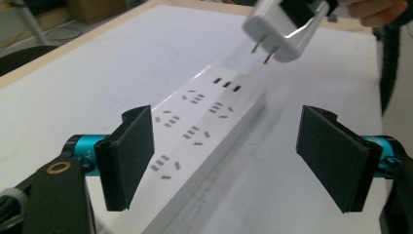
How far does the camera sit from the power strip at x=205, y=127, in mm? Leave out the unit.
211
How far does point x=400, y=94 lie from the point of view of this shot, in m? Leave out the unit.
1.136
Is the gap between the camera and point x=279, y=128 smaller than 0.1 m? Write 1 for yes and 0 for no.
0
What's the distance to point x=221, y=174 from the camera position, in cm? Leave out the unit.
20.6
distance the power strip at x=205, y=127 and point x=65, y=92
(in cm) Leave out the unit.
23.4
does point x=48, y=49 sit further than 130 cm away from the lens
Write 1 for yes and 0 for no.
0
